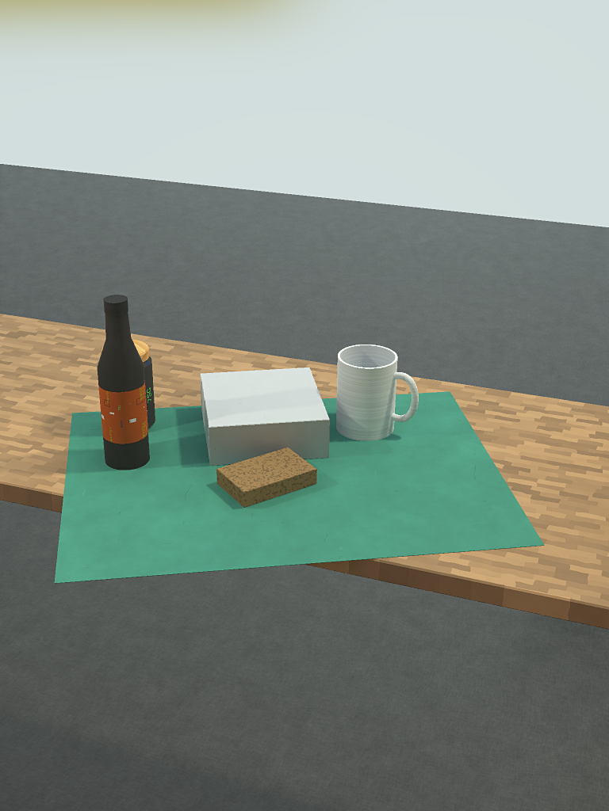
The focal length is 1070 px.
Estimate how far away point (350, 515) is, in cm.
132.9
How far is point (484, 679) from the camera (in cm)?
246.2
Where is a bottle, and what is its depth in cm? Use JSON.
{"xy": [122, 391], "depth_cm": 137.2}
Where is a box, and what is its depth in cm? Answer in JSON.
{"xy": [266, 477], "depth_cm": 136.4}
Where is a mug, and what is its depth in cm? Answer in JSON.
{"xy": [369, 392], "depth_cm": 146.9}
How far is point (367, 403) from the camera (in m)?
1.476
